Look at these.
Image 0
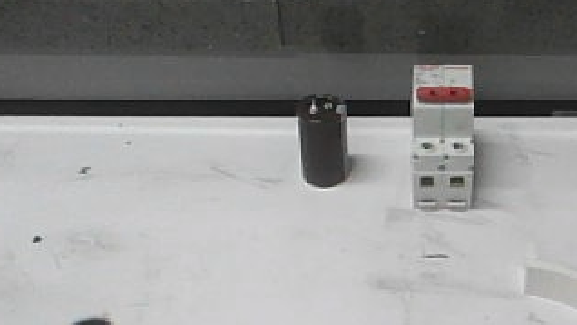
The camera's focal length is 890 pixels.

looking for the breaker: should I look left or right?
Right.
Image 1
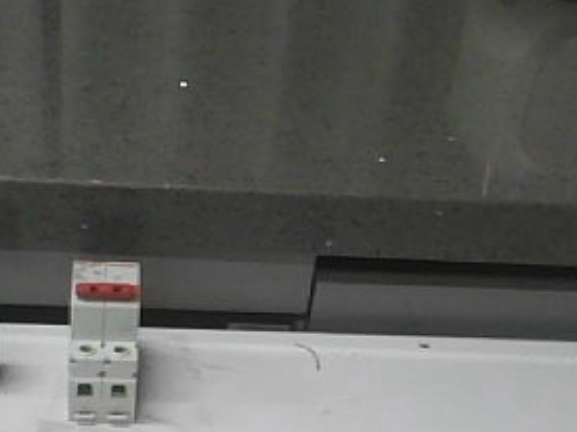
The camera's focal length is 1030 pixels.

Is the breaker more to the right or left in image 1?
Left.
